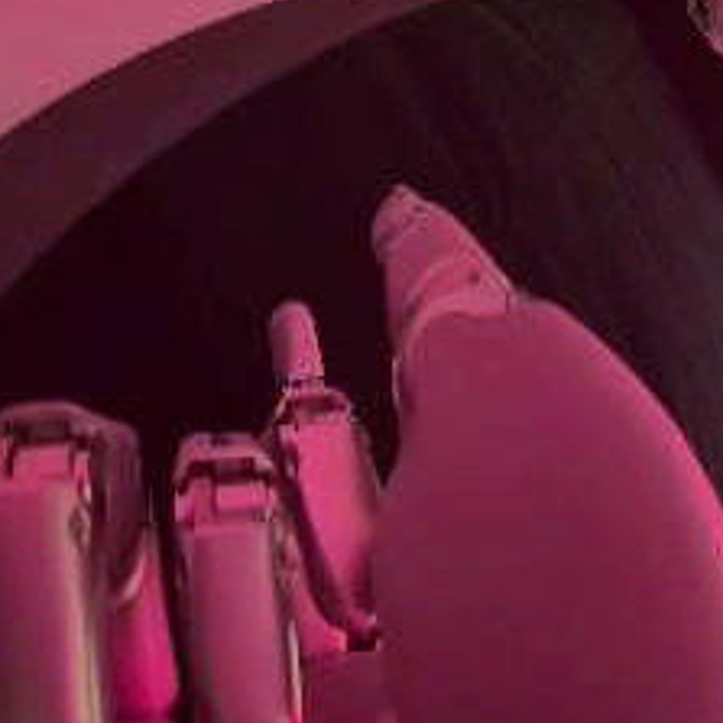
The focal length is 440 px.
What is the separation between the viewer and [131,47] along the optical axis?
171 mm

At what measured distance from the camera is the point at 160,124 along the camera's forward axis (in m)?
0.25

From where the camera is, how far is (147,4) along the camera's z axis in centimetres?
15.9

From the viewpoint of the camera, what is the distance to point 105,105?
194 mm

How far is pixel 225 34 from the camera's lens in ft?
0.77

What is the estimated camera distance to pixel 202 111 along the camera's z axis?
0.28 m

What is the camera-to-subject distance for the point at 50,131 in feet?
0.56

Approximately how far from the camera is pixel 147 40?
17.7 cm

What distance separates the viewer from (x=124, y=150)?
23.6 centimetres

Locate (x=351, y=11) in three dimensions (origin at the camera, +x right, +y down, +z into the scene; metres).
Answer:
(-0.015, -0.248, 0.342)
